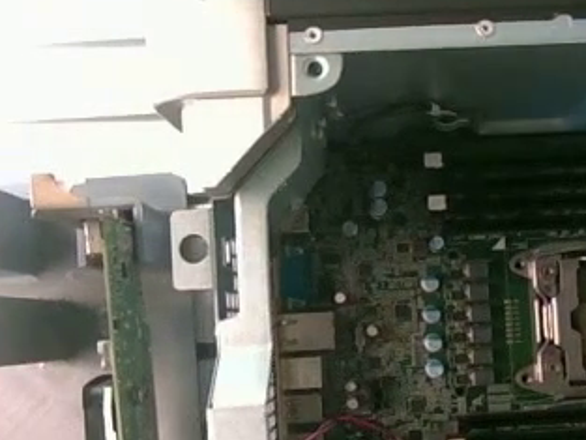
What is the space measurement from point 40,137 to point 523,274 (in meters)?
0.256

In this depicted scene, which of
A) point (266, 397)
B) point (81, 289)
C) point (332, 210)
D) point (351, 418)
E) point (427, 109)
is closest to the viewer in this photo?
point (266, 397)

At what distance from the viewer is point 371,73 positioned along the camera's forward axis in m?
0.255

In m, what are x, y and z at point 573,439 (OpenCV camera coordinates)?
(0.134, 0.105, 0.331)

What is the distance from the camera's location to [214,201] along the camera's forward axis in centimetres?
23.4

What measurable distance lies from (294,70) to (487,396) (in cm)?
19.7

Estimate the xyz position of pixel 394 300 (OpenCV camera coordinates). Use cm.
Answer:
(4.9, 3.9, 35.4)

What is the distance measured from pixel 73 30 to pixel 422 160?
0.641ft

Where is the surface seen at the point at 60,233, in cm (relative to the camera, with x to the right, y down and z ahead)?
(-11.5, 0.8, 39.4)

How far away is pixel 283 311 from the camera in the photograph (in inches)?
13.42

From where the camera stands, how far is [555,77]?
268 mm

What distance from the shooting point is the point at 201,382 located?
0.379 m

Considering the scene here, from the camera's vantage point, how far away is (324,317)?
32.8cm

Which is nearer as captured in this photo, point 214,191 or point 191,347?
point 214,191

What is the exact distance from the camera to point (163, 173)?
396 millimetres

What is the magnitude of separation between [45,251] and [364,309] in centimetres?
16.4

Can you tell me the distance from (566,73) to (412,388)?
0.539 feet

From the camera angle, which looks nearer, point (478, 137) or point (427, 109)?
point (427, 109)

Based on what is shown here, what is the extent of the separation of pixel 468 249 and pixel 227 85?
174 mm

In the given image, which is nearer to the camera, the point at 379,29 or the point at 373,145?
the point at 379,29

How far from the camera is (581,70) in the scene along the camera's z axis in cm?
25.7

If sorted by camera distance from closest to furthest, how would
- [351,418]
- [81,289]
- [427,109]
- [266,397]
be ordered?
[266,397]
[427,109]
[351,418]
[81,289]

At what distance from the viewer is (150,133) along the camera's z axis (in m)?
0.402
